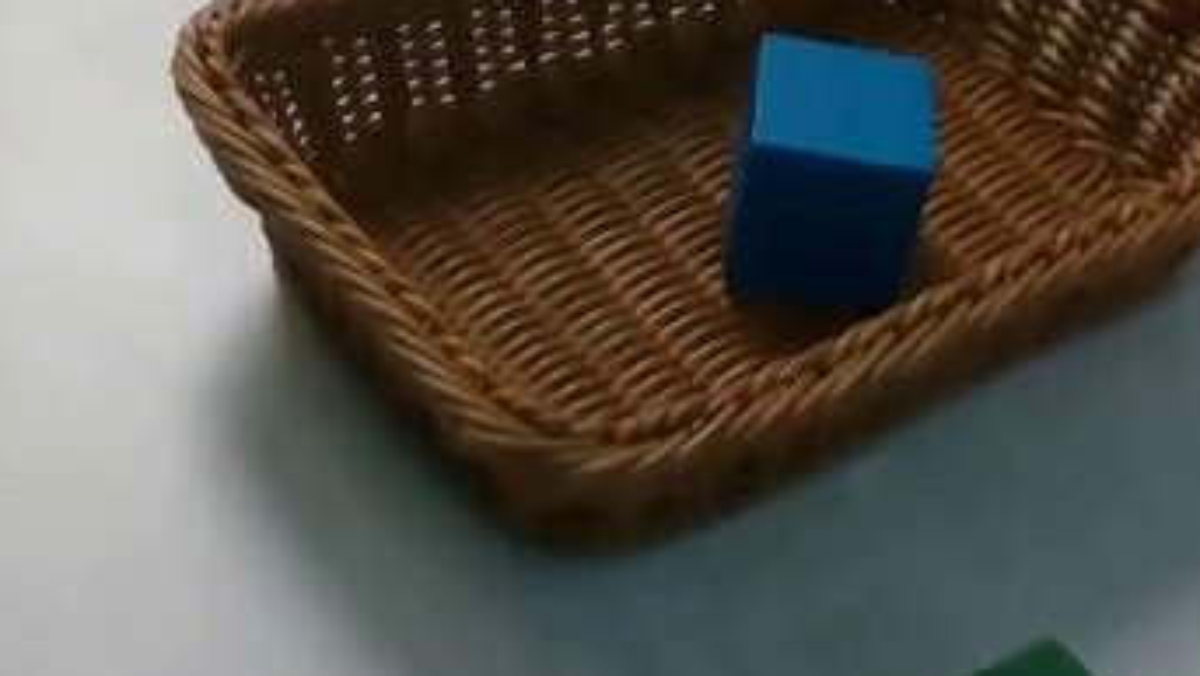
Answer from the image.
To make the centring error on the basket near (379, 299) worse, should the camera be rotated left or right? right
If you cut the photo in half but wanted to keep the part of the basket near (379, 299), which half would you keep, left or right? left
